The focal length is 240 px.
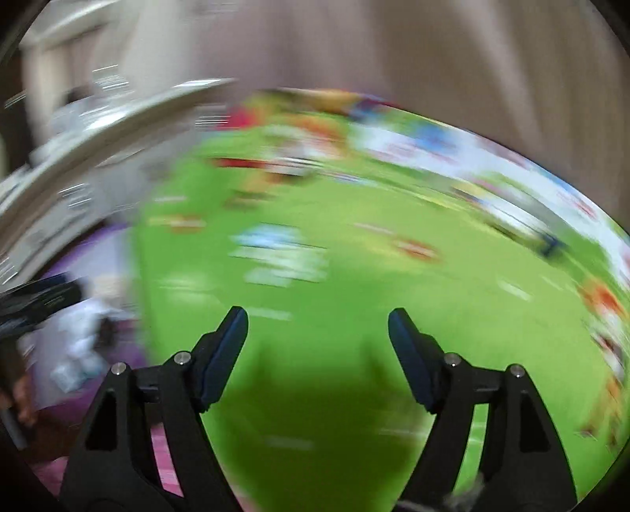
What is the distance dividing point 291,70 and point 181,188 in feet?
1.534

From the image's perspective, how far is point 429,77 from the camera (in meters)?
0.386

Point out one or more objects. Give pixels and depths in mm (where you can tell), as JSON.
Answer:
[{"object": "purple box", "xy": [99, 252]}, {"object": "green play mat", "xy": [354, 276], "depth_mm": 215}]

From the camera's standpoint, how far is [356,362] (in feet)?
0.506

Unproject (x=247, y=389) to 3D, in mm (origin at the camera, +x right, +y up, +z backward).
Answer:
(-48, -99, -141)

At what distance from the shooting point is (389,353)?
6.18 inches

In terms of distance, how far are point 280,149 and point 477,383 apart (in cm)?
40.4

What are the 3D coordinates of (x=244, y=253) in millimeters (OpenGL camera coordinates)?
(-76, -8, -244)

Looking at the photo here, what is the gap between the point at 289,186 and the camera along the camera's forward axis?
35.0cm

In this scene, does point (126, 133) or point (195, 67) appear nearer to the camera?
point (126, 133)

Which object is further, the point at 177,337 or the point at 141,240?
the point at 141,240

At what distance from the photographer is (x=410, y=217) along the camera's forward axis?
280mm

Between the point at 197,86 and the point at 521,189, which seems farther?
the point at 197,86

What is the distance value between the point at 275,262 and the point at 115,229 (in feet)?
1.113

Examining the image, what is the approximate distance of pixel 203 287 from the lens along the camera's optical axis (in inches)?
8.33

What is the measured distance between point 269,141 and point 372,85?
355mm

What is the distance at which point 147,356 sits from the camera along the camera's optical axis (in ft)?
0.504

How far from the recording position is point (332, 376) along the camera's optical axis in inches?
5.80
